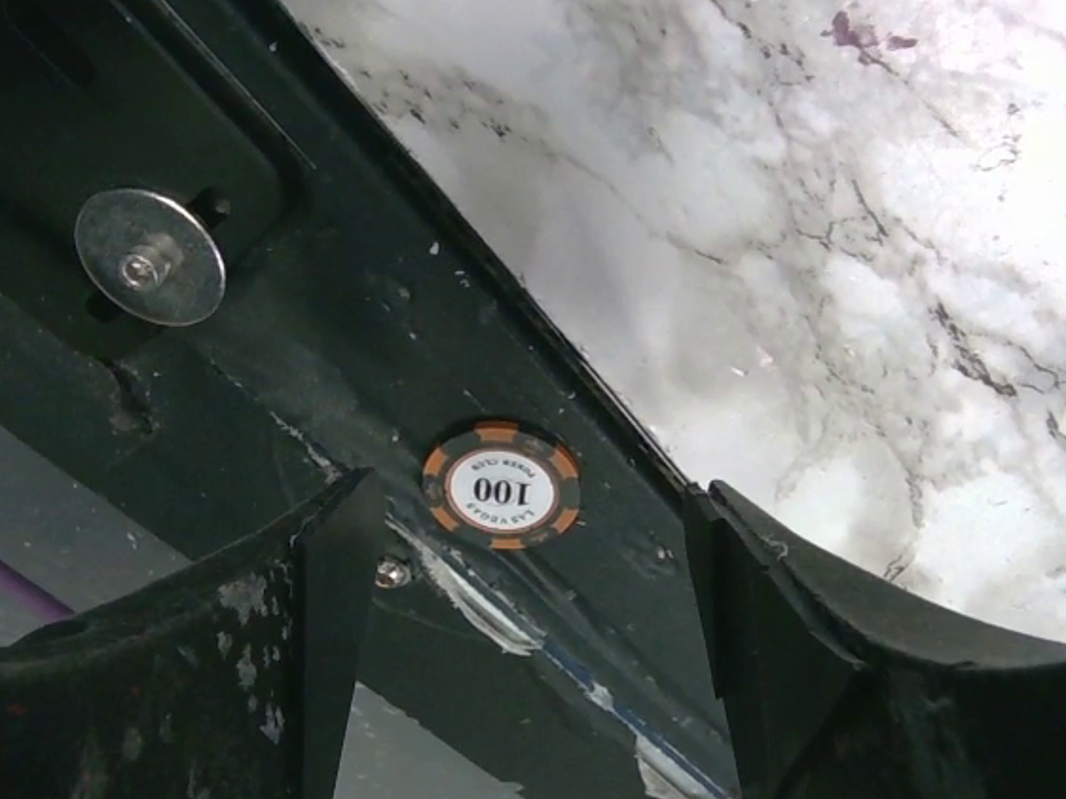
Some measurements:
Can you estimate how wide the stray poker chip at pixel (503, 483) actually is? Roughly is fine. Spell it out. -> Four centimetres
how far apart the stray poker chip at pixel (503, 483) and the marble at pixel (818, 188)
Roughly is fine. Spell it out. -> Ten centimetres
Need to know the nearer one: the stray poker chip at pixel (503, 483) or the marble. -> The marble
